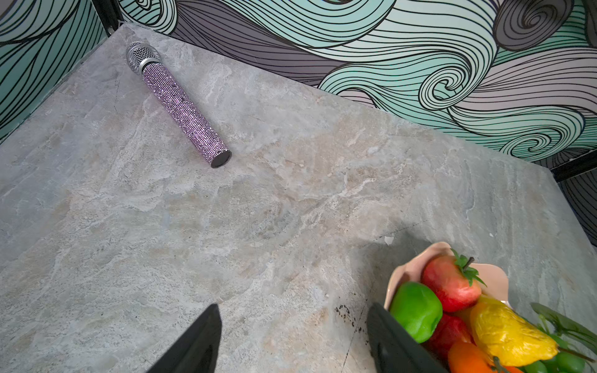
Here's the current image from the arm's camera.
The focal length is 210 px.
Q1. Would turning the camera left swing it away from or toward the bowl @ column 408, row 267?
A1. away from

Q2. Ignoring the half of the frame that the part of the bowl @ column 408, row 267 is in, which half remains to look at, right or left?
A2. left

